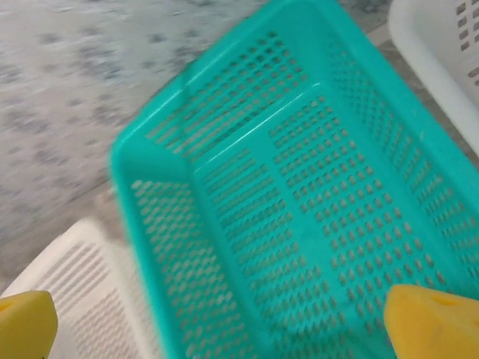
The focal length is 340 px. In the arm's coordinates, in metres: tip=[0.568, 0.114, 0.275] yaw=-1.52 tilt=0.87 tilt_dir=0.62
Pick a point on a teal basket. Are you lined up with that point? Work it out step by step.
Teal basket: at (310, 228)
Where the gripper would land if it went straight down: (371, 274)
Offset right in the picture ≈ -0.052 m
Offset up in the picture ≈ 0.045 m
Picture right, in the arm's axes = (cos(yaw), sin(yaw)) = (cos(-1.52), sin(-1.52)) = (0.051, -0.999)
Picture up, in the arm's axes = (-sin(yaw), cos(yaw)) = (0.999, 0.051)
Move = offset right * picture right + offset up * picture up = -0.052 * (0.051, -0.999) + 0.045 * (0.999, 0.051) = (0.042, 0.054) m
New position = tip + move = (0.568, 0.114) + (0.042, 0.054) = (0.610, 0.168) m
Distance to move = sqrt(0.042^2 + 0.054^2) = 0.068 m
Lined up (within 0.02 m)? 0.068 >= 0.02, so no
